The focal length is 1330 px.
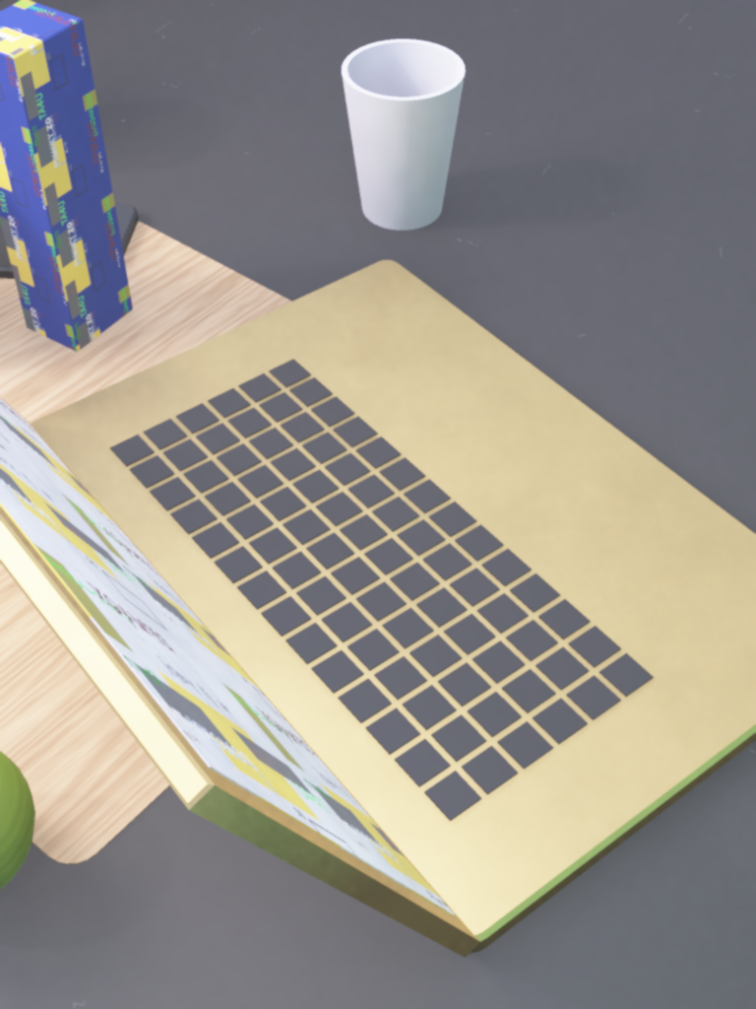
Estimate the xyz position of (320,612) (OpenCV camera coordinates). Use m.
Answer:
(-0.025, 0.047, 0.582)

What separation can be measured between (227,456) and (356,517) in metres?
0.076

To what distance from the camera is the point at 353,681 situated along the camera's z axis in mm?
557

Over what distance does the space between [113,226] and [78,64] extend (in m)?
0.095

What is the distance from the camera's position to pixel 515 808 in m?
0.515

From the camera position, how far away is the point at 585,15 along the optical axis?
1.001 meters

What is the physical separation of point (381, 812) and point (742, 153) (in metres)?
0.548

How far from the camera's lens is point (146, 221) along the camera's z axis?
815 millimetres

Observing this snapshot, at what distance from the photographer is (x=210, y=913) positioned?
499mm

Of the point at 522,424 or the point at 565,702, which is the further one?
the point at 522,424

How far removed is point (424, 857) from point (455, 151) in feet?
1.704

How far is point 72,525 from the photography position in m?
0.467

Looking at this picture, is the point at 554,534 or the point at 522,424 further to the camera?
the point at 522,424

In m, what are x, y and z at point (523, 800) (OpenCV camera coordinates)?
(0.057, 0.115, 0.517)

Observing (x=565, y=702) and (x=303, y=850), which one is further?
(x=565, y=702)

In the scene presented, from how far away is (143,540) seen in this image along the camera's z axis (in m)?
0.614

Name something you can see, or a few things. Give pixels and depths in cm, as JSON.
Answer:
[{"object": "box", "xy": [57, 179], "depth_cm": 65.8}, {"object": "cup", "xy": [403, 127], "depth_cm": 74.8}]

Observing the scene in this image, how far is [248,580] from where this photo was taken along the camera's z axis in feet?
1.952
